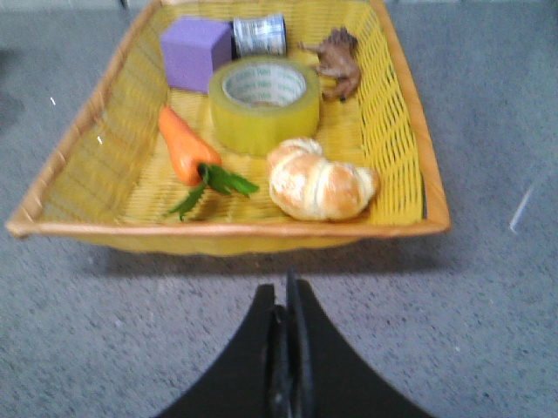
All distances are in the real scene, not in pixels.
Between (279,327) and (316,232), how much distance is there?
18.2 centimetres

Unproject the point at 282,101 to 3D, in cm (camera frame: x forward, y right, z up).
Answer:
(47.2, 0.6, 10.7)

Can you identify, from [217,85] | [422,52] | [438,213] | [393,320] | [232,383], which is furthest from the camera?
[422,52]

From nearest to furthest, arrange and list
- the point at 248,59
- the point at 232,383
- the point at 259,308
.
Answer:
the point at 232,383 < the point at 259,308 < the point at 248,59

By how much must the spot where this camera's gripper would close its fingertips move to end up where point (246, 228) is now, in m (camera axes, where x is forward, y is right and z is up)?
(0.155, -0.022, 0.013)

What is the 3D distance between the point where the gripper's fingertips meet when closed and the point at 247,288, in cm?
22.1

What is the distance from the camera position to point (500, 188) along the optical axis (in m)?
0.396

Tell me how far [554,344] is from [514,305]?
0.034m

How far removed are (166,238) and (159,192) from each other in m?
0.106

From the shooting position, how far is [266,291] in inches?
4.21

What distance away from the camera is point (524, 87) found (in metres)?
0.503

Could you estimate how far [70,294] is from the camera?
13.21 inches

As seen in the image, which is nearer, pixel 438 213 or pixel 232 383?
pixel 232 383

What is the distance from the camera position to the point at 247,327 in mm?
89

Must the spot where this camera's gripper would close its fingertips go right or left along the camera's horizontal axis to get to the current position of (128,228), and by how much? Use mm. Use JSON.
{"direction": "left", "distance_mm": 97}

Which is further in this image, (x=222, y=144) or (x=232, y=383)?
(x=222, y=144)

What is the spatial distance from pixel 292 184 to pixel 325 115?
167mm

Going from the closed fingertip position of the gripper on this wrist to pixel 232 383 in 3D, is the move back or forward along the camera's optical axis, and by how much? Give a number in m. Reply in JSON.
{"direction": "back", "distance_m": 0.046}

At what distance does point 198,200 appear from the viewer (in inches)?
13.76

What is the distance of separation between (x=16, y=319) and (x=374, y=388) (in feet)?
1.102

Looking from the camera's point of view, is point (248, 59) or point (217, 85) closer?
point (217, 85)

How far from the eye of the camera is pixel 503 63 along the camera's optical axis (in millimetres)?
542

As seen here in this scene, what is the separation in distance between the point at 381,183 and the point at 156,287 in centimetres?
20.0

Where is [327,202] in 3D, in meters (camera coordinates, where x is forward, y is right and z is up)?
(0.323, 0.039, -0.003)

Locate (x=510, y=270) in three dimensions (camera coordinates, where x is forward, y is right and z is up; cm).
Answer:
(33.6, 18.2, -5.6)

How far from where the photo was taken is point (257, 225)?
0.273m

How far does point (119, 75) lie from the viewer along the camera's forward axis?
44.4cm
